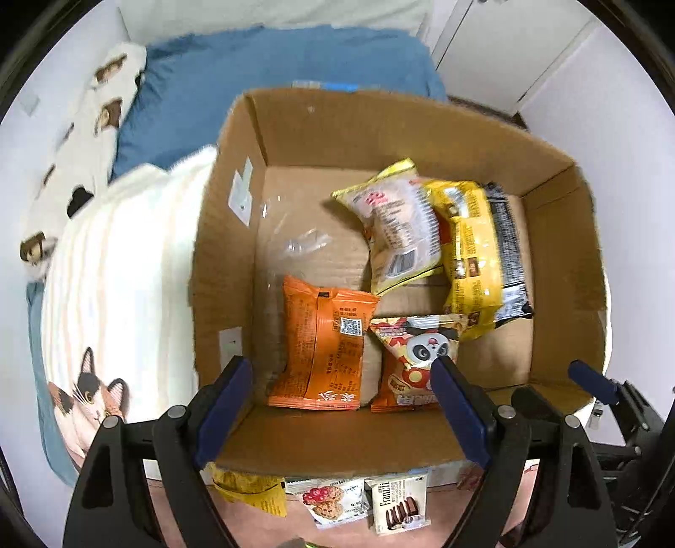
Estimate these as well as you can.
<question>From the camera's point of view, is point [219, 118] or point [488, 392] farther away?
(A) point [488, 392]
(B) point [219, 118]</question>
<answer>(B)</answer>
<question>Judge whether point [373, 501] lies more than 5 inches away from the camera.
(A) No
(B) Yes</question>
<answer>(B)</answer>
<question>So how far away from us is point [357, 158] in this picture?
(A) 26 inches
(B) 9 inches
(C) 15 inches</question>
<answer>(B)</answer>
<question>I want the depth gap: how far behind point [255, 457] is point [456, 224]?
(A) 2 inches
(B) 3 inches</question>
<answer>(B)</answer>
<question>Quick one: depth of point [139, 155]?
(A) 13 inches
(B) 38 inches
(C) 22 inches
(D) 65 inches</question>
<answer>(C)</answer>
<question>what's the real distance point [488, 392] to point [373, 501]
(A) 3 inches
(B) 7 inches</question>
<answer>(B)</answer>
